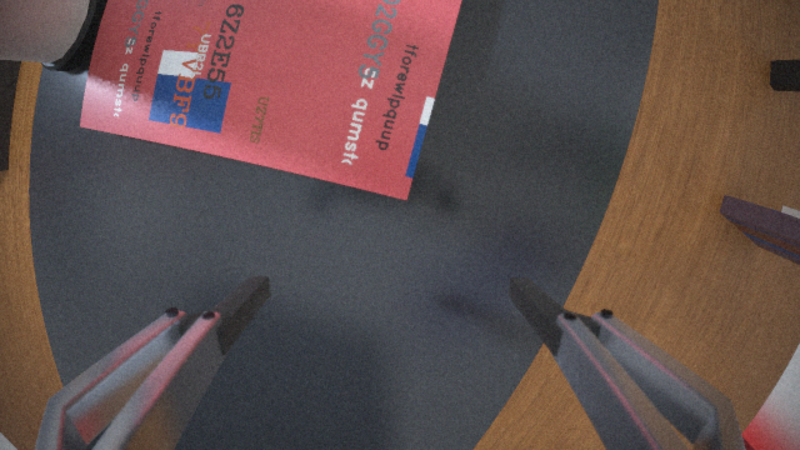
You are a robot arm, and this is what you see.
Which horizontal and vertical shift centers the end effector on the book located at <276, 81>? Reply in plain English. About 6.1 centimeters left and 9.6 centimeters up.
On which side, left or right, of the fingers is the spot at pixel <598, 130>? Reply in plain English. The spot at pixel <598, 130>? right.
how do i move the hand so it points straight at the spot at pixel <61, 348>, left/right and up/down
Reply in plain English. Move 38.8 centimeters left and 13.4 centimeters down to align with the spot at pixel <61, 348>.
Relative to where the hand is now, is the spot at pixel <515, 249> left or right? Reply in plain English. It's right for the spot at pixel <515, 249>.
